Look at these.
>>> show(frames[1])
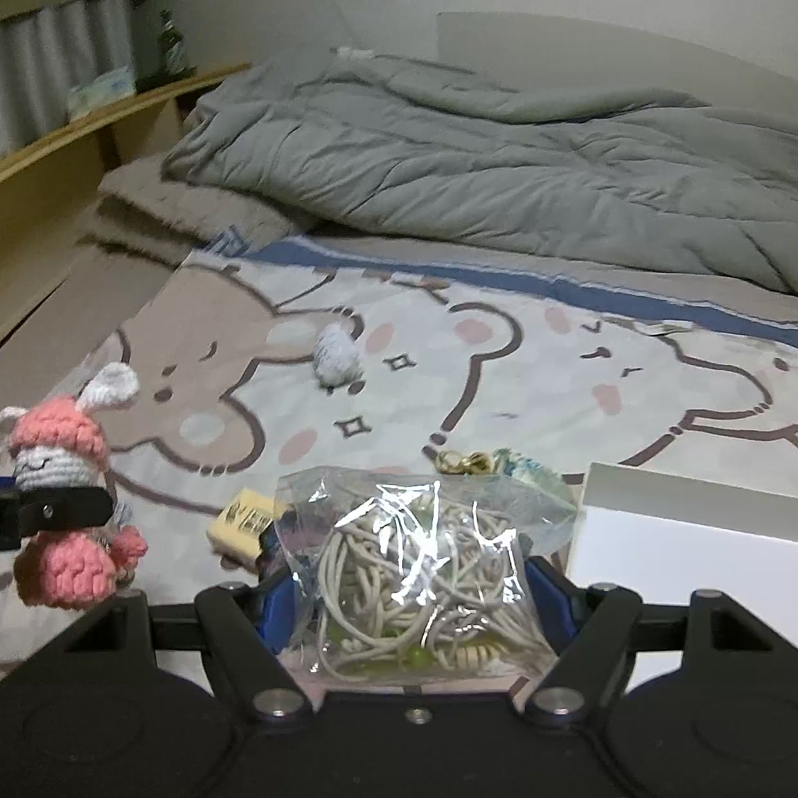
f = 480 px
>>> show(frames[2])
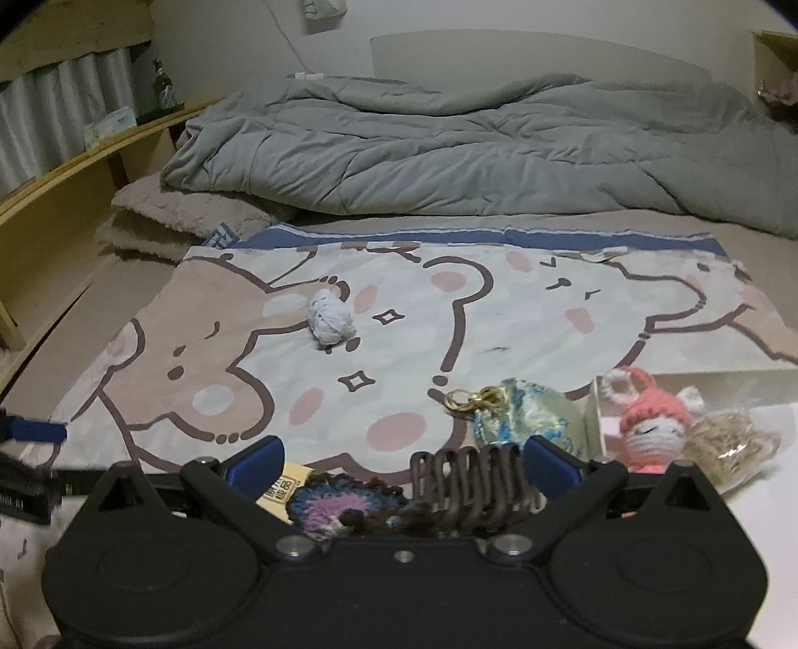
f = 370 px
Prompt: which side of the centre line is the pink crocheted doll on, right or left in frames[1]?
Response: Left.

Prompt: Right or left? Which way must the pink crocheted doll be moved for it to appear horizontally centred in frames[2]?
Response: Left.

